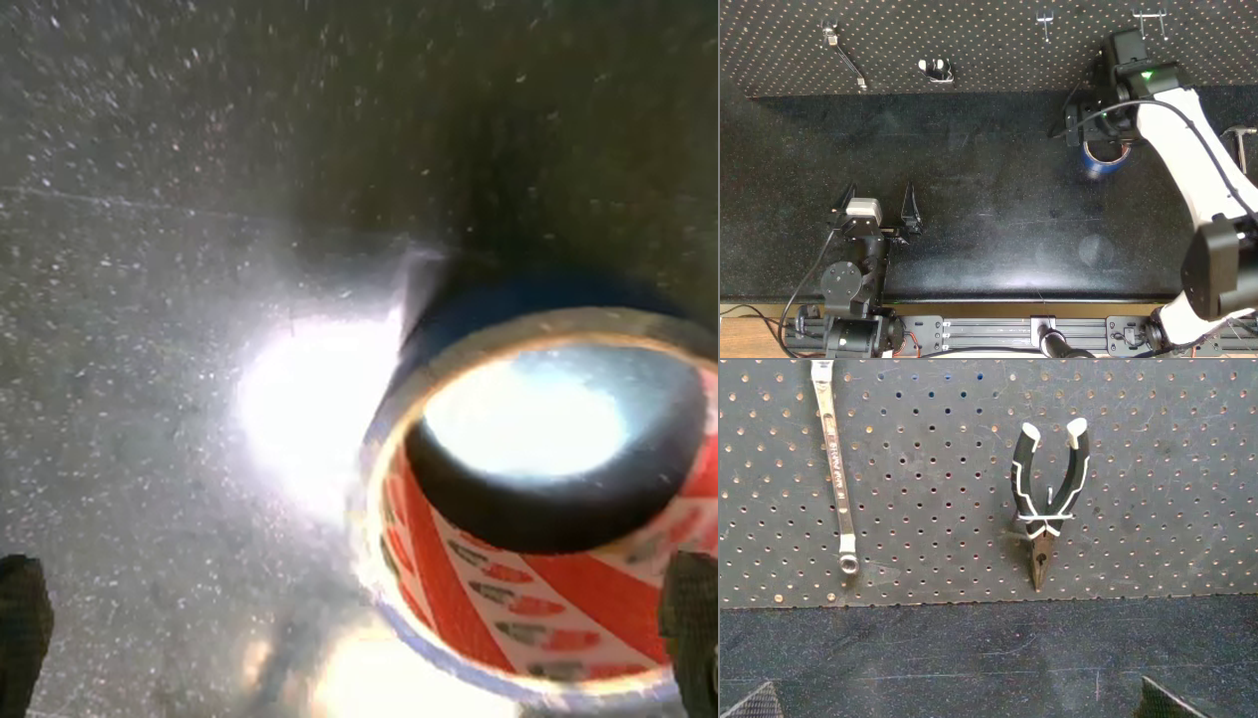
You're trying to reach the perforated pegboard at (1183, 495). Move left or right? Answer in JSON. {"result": "right"}
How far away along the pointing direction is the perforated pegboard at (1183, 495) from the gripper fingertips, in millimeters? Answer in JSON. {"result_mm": 274}
